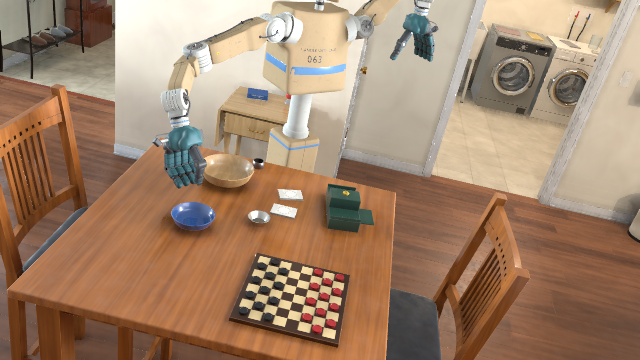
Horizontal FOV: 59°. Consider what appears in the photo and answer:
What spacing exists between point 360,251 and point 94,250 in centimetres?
83.0

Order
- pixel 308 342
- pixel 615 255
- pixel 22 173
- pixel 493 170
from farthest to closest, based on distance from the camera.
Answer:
pixel 493 170, pixel 615 255, pixel 22 173, pixel 308 342

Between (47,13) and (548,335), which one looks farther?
(47,13)

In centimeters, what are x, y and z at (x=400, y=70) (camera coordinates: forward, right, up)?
(432.7, 62.1, 84.4)

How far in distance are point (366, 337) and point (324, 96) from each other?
235.1 cm

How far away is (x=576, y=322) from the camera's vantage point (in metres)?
3.376

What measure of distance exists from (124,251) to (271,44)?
118.9 centimetres

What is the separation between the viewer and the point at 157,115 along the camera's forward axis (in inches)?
154.18

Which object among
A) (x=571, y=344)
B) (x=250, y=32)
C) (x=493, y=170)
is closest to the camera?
(x=250, y=32)

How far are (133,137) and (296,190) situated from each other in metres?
2.298

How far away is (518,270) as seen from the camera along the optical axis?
5.028 feet

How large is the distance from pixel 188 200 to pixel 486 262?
104.0 cm

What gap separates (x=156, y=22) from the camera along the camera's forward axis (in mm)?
3606

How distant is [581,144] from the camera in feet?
14.387

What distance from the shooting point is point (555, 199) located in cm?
462.0

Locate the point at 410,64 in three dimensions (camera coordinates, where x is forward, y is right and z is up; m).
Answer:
(4.294, 0.693, 0.884)

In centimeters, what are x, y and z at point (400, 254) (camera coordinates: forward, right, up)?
(365.7, 52.5, -48.6)

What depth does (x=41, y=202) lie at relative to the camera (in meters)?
2.034

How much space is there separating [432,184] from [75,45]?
397.6 centimetres

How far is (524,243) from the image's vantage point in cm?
406.0

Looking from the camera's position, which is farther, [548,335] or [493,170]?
[493,170]

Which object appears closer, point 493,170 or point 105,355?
point 105,355

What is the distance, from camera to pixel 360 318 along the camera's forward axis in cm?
159.4
